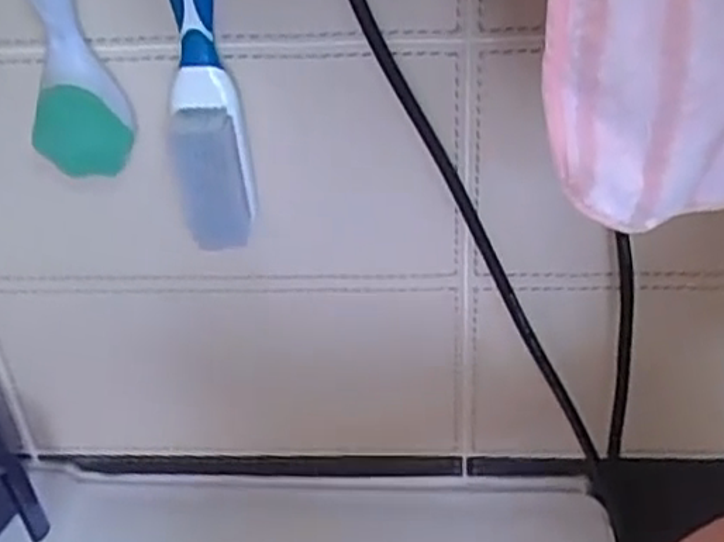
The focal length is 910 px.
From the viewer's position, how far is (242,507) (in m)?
0.638

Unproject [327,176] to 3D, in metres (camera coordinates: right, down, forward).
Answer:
(-0.019, -0.053, 0.505)

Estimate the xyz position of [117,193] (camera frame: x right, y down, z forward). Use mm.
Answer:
(-136, -43, 509)

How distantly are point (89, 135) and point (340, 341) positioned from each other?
0.202 metres

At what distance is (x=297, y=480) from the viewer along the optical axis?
0.647 metres

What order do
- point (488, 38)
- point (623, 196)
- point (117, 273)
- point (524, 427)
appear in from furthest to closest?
1. point (524, 427)
2. point (117, 273)
3. point (488, 38)
4. point (623, 196)

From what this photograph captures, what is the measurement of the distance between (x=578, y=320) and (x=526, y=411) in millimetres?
88

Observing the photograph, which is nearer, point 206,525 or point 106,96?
point 106,96

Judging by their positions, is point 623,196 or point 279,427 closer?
point 623,196

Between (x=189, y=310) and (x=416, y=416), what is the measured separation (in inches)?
6.60

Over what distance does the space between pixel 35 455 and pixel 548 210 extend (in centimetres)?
40.0

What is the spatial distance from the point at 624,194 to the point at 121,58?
28.3 cm

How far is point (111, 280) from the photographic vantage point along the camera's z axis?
1.822 ft

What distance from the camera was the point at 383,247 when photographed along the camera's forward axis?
1.732 ft

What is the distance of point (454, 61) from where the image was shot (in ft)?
1.484

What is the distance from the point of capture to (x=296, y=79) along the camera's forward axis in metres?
0.465

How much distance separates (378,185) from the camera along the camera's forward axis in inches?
19.99

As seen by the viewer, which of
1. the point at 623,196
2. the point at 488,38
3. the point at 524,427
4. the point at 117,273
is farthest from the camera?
the point at 524,427

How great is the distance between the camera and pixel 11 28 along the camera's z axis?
18.09 inches

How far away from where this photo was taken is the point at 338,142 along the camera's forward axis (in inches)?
19.37

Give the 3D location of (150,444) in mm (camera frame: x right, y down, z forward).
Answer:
(-147, 120, 641)

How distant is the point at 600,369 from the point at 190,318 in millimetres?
259
